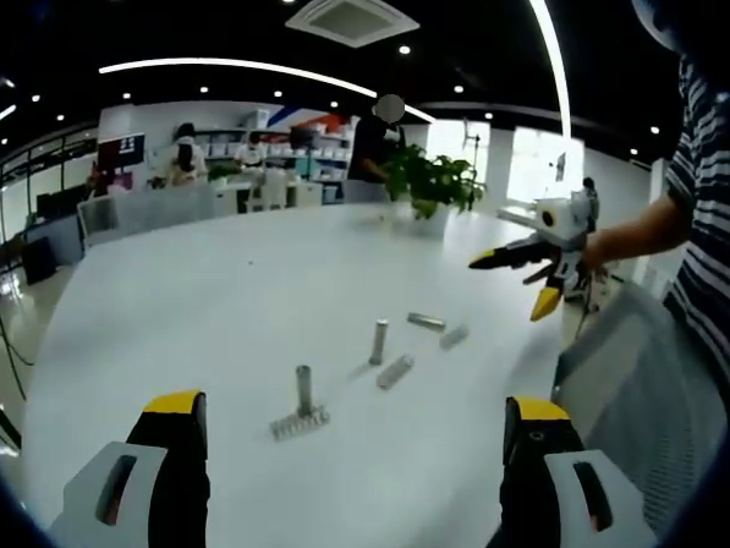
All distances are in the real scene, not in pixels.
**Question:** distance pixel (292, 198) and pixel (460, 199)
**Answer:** roughly 2.45 m

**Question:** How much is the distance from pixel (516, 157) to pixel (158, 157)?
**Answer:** roughly 6.49 m

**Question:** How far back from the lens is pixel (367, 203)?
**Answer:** roughly 1.54 m

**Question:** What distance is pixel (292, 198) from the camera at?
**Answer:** roughly 2.90 m

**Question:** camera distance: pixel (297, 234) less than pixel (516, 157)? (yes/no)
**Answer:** yes

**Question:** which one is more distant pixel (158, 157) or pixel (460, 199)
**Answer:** pixel (158, 157)

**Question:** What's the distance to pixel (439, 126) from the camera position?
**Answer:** roughly 4.69 m

